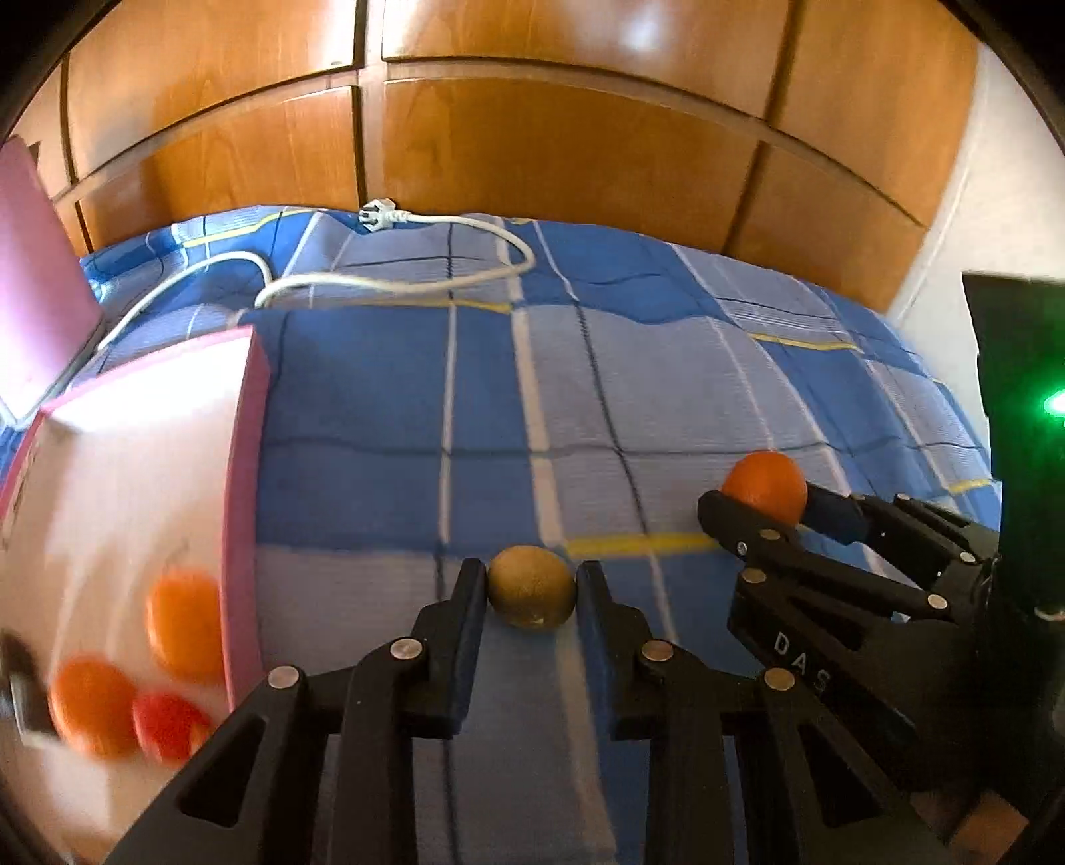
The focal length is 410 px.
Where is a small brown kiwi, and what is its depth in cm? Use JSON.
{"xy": [530, 583], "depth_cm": 11.0}
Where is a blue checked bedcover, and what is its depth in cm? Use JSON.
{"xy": [567, 406], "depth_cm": 19.4}
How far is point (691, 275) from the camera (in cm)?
30.1
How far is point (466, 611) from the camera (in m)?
0.093
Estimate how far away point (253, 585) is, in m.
0.115
